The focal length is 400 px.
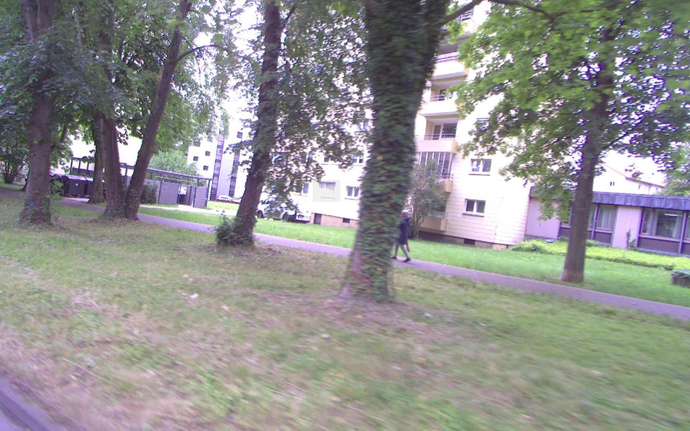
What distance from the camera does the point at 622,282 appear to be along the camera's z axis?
15.1 metres

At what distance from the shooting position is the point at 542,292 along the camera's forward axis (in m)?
10.0

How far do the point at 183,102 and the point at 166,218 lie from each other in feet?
18.7

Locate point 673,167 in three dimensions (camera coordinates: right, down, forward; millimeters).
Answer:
(10720, -1508, 13329)

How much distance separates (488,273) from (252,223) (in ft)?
25.5

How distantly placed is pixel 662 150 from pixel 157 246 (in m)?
16.0

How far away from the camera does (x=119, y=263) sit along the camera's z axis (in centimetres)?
703

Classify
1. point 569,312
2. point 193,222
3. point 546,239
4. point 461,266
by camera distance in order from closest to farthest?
1. point 569,312
2. point 461,266
3. point 193,222
4. point 546,239

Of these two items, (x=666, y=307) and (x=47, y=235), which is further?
(x=666, y=307)

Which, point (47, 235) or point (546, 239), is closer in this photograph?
point (47, 235)

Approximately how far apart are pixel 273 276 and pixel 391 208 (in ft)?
11.6

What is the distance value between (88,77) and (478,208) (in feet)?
75.1

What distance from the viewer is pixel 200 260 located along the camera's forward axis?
911 centimetres

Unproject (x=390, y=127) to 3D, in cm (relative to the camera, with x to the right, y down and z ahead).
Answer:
(62, -114, 540)

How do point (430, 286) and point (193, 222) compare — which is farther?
point (193, 222)

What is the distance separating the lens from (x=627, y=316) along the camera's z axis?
333 inches

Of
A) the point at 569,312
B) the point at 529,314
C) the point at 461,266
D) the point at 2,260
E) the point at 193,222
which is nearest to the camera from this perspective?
the point at 2,260

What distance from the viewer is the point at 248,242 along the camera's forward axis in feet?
37.6

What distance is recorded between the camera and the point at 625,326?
753 cm

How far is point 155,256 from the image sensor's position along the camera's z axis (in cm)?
848

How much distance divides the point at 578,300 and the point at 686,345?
2.92 metres

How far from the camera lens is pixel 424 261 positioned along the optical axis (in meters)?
14.5

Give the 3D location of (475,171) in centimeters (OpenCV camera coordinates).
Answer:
(869, -282, 2691)
